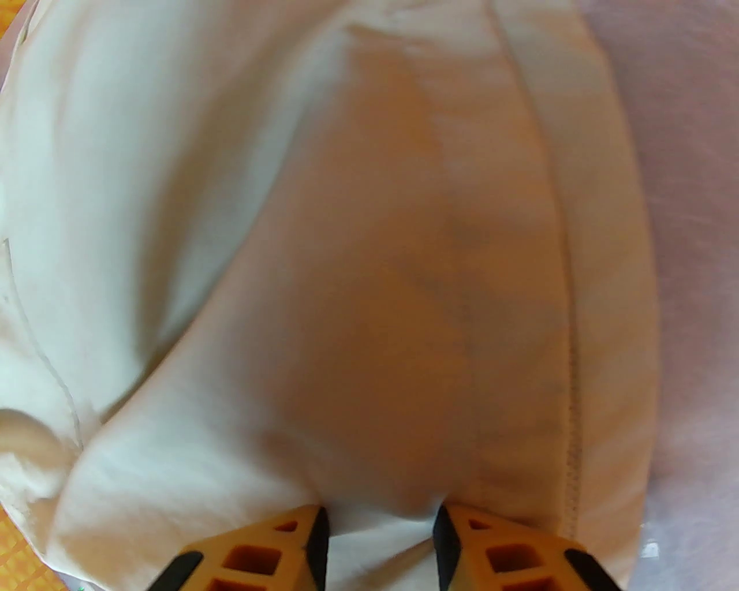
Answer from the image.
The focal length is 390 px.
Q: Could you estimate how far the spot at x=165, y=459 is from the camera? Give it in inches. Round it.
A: 4 inches
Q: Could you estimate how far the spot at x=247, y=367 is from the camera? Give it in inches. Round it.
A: 4 inches
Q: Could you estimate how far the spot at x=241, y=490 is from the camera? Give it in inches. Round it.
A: 4 inches
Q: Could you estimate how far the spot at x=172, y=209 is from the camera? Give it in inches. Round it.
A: 4 inches
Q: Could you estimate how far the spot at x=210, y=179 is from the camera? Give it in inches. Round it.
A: 3 inches
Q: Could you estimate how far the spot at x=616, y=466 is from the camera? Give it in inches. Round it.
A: 3 inches
